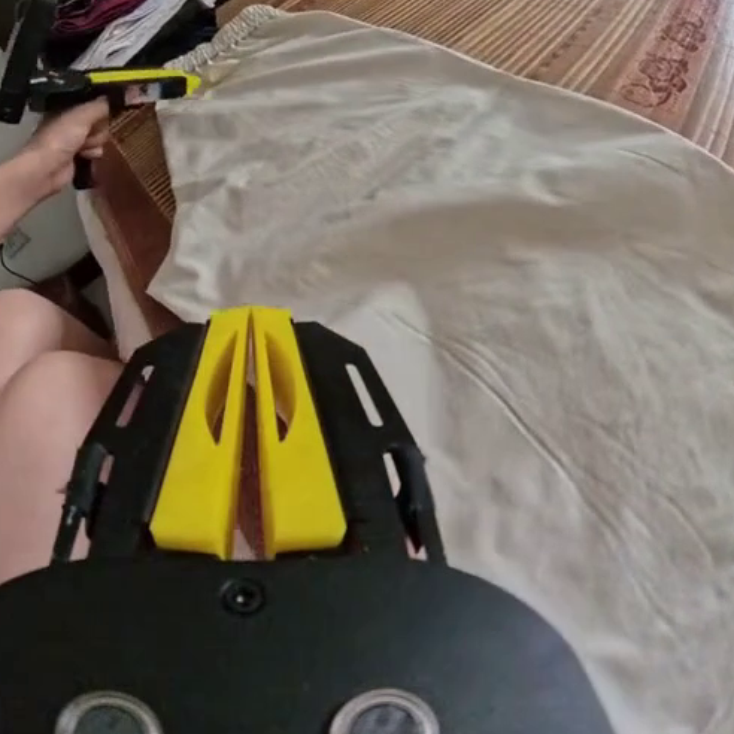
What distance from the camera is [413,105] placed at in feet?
1.771

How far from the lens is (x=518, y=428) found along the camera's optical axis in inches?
13.60

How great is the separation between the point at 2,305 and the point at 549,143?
91.8 centimetres

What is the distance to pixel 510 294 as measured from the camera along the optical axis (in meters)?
0.388

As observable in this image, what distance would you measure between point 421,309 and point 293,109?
443 millimetres

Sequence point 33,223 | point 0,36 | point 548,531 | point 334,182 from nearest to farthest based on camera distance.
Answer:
point 548,531
point 334,182
point 0,36
point 33,223

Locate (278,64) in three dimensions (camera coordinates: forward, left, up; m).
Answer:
(0.660, 0.144, 0.577)

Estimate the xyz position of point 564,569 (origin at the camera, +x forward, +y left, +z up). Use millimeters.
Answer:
(294, -152, -153)

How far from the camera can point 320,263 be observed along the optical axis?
0.454 m

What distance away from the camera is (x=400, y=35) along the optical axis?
0.610 meters

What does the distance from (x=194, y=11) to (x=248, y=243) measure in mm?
974

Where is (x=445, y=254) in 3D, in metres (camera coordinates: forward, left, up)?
(0.422, -0.083, 0.110)

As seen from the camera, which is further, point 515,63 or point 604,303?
point 515,63

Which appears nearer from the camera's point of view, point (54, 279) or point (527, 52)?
point (527, 52)

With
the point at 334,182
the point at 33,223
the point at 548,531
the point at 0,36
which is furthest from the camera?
the point at 33,223

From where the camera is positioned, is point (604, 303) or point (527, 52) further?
point (527, 52)

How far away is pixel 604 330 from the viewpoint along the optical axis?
351mm

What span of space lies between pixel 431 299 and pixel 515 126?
0.272m

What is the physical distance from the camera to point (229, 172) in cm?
57.3

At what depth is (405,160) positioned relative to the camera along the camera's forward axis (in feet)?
1.620

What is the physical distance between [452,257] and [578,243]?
0.415ft

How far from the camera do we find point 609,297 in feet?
1.180

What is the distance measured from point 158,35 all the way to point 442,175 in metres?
1.012
